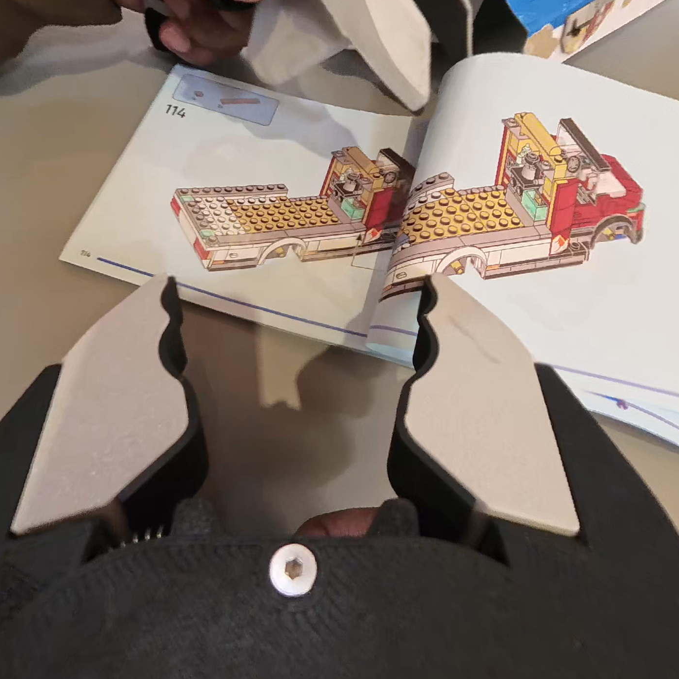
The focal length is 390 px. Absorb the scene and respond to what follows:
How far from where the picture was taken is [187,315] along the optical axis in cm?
16.6

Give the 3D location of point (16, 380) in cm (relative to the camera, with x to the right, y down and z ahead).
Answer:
(-13.1, 1.6, 14.9)

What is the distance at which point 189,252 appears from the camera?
16.9 centimetres

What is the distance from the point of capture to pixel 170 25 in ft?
0.528

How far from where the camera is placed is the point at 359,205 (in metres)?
0.181

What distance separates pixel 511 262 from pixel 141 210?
0.162 meters

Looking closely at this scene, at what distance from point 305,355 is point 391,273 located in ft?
0.168

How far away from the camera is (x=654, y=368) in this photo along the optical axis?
161mm

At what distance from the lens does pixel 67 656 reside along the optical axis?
0.145ft

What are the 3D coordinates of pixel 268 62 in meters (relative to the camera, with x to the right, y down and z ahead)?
(-0.028, -0.109, 0.139)

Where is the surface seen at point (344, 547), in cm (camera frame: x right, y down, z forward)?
(0.0, 2.7, 5.6)

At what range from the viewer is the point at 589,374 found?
0.153m

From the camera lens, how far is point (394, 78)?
12.4 cm

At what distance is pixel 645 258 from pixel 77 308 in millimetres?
233

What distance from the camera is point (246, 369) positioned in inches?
6.49
